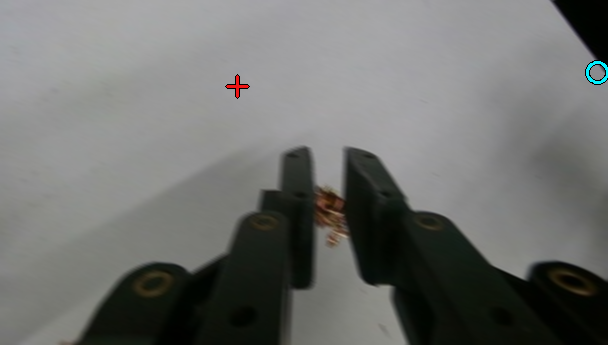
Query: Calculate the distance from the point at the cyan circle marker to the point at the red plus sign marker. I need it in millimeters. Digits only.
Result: 293
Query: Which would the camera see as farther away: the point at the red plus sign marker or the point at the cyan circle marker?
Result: point at the cyan circle marker
